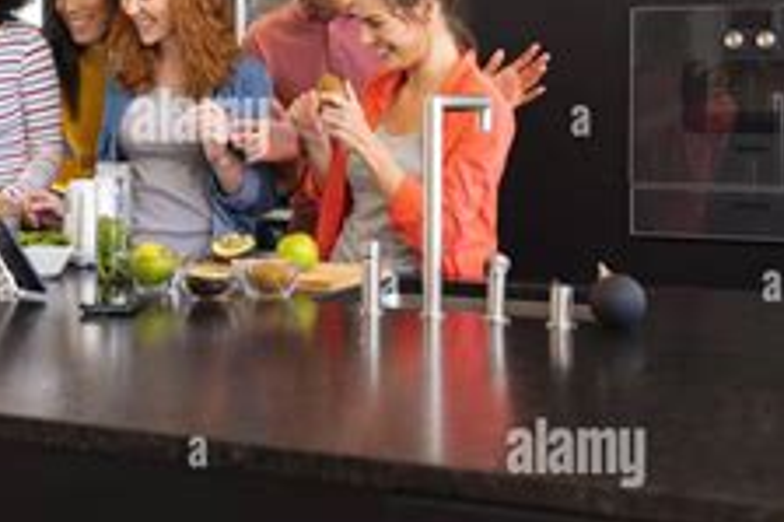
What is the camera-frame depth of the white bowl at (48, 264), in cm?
264.6
